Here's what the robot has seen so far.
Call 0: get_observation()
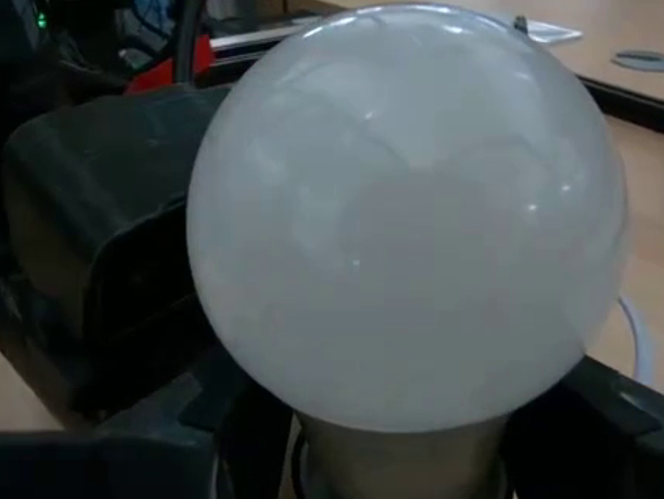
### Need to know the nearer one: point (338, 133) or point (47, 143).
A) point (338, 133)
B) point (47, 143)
A

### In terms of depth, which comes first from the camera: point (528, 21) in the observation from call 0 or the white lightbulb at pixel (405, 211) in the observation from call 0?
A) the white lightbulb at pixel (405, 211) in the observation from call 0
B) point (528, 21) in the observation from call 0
A

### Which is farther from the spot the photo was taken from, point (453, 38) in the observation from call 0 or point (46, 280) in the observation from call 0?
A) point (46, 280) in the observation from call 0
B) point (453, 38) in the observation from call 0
A

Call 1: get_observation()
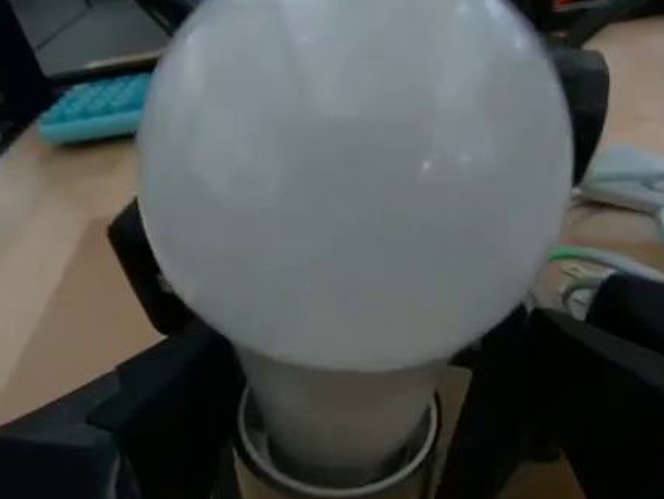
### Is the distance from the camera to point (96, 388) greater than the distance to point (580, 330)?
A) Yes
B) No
B

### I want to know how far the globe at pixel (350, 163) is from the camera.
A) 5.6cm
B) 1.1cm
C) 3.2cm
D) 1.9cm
A

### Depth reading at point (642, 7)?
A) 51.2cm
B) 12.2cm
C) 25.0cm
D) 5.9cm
A

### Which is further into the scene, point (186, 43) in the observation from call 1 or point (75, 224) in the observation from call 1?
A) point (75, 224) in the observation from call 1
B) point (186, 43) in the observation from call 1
A

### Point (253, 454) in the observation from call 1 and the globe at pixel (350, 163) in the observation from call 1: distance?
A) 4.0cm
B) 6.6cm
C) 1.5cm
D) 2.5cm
B

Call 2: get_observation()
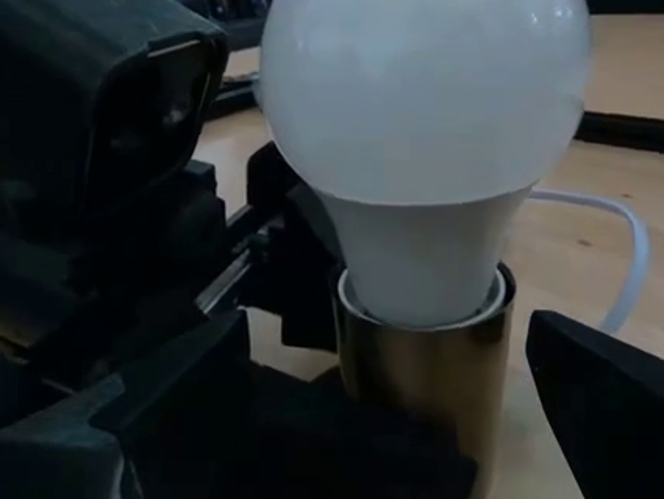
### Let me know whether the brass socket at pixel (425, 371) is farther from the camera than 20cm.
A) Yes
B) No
B

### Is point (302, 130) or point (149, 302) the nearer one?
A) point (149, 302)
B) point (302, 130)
B

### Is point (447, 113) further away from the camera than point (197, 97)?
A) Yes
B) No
B

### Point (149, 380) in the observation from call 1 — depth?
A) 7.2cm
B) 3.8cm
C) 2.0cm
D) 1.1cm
A

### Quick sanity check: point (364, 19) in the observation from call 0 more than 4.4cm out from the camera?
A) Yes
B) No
A

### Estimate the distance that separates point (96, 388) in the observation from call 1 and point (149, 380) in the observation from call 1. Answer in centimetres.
0.7cm

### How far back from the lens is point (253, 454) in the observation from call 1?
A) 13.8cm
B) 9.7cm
B

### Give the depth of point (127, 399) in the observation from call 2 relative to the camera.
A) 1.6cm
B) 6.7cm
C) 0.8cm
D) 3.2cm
B

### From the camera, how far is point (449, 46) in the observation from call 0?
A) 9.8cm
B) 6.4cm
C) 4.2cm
B

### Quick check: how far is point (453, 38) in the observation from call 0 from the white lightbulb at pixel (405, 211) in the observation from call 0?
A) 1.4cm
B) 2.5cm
B

